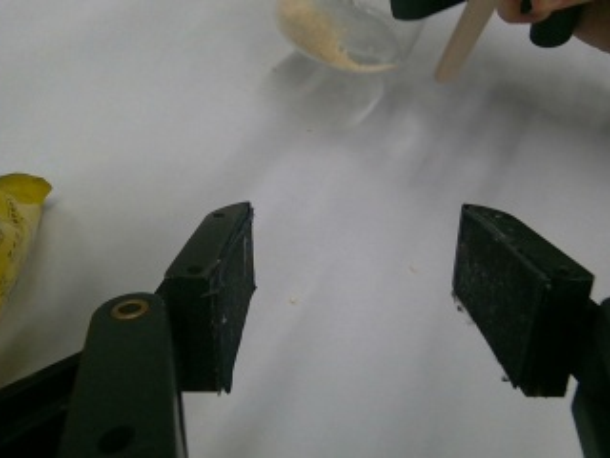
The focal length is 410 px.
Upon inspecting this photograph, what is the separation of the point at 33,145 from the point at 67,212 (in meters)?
0.04

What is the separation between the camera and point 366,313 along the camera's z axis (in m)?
0.18

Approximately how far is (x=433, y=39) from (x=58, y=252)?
0.28 m

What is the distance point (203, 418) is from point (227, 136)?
13.6cm

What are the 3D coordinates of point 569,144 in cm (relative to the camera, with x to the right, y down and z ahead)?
(17.9, -5.7, 27.4)

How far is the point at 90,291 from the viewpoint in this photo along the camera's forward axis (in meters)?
0.16

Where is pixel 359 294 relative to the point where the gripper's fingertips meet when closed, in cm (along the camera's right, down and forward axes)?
(1.2, 2.3, 7.4)

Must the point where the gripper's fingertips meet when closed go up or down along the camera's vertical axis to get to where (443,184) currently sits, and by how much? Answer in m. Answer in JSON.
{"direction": "up", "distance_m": 0.032}

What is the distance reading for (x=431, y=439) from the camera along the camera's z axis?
161 millimetres

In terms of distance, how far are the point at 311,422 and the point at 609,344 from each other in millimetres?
116

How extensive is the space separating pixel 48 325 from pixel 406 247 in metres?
0.16

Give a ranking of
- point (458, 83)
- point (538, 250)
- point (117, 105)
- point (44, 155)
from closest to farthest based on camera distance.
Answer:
point (538, 250)
point (44, 155)
point (117, 105)
point (458, 83)

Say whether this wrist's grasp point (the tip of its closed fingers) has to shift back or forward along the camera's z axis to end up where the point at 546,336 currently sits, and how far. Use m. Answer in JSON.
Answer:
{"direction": "back", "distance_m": 0.039}

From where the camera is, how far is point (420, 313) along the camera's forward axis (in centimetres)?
18.8

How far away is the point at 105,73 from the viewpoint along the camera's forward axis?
223 mm

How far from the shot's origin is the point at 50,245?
0.17 metres

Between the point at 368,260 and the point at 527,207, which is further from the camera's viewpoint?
the point at 527,207

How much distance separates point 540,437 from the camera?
0.556ft

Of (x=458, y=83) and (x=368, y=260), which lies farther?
(x=458, y=83)

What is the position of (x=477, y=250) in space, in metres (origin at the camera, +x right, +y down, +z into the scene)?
(0.040, 0.005, 0.094)

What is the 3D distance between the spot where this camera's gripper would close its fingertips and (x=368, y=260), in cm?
8.6

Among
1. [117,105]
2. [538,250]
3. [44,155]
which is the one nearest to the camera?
[538,250]

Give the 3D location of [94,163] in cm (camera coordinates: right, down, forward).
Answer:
(-9.8, -3.1, 19.3)

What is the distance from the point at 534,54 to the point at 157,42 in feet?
0.92

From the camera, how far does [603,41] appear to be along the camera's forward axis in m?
0.24

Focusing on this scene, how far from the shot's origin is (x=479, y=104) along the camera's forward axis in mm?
275
